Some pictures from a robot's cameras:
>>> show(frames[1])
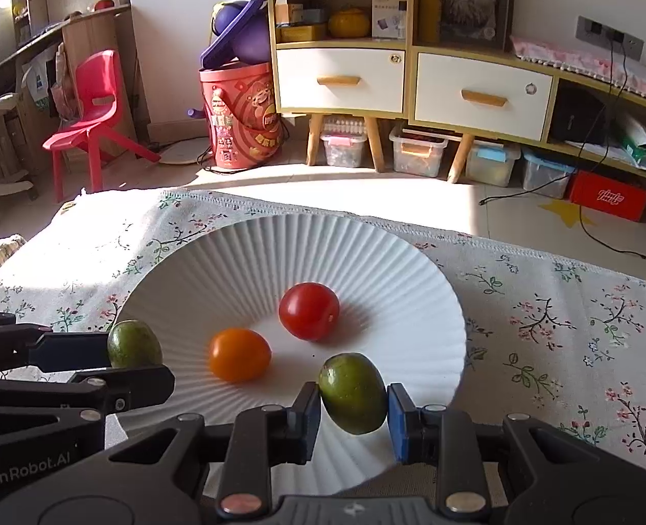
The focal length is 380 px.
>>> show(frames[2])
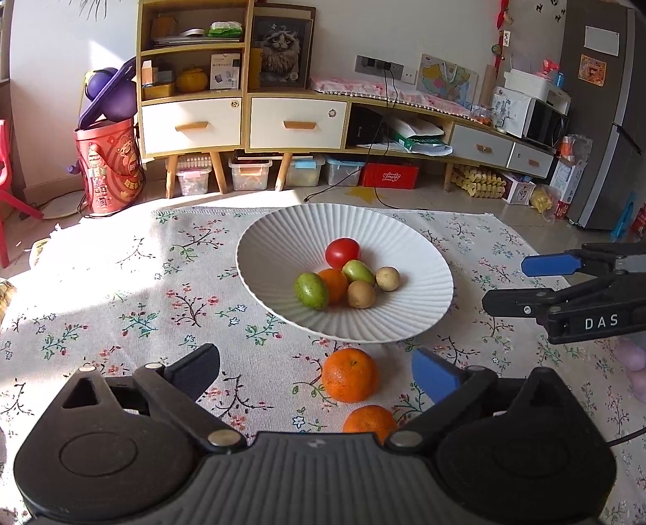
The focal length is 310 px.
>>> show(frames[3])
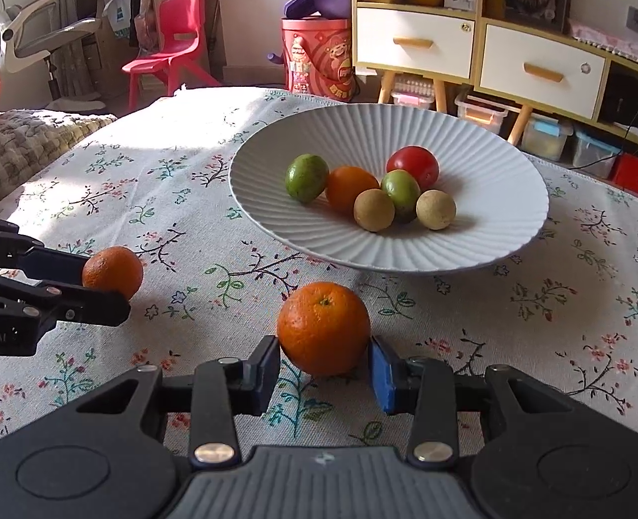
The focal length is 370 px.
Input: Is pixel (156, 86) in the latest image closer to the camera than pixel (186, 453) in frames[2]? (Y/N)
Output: N
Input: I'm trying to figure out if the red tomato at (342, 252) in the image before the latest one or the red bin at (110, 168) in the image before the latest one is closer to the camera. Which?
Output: The red tomato
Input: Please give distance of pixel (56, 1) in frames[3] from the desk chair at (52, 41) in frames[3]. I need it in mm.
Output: ~534 mm
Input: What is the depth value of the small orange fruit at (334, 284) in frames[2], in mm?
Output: ~274 mm
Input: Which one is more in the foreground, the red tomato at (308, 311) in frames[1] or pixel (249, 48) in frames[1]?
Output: The red tomato at (308, 311) in frames[1]
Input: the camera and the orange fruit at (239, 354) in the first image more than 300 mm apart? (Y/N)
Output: N
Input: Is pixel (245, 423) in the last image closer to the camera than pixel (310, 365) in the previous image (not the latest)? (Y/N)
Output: Y
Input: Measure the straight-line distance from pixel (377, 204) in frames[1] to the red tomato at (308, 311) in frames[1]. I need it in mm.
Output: ~831 mm
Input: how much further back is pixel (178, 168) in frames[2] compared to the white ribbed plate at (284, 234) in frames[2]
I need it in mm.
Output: ~737 mm
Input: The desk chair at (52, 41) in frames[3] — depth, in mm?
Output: ~1095 mm
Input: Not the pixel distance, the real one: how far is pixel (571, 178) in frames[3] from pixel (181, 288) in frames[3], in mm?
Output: ~364 mm
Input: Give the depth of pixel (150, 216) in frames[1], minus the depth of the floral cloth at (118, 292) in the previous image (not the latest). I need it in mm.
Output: 111 mm
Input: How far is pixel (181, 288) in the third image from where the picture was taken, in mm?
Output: ~211 mm
